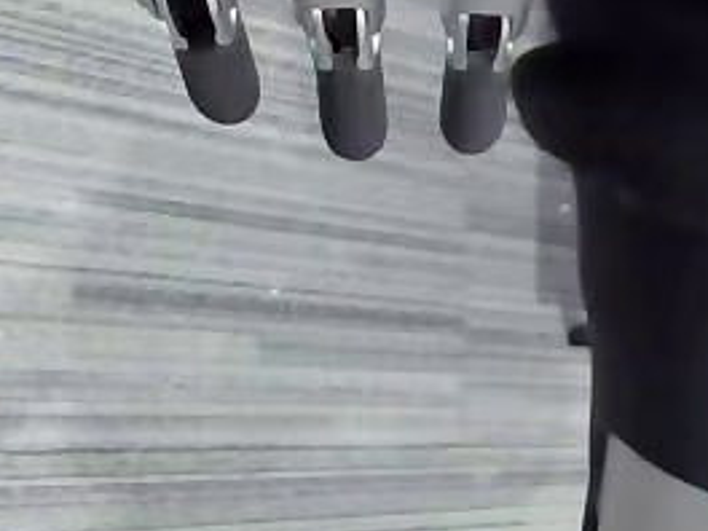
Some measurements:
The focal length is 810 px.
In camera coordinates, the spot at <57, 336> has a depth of 650 mm.
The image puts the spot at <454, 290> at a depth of 772 mm.
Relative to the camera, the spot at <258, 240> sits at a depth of 707 mm.
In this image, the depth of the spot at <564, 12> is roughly 61 mm.
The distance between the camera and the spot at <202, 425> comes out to 680 mm.
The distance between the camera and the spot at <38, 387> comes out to 643 mm.
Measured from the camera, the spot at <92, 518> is 649 mm away.
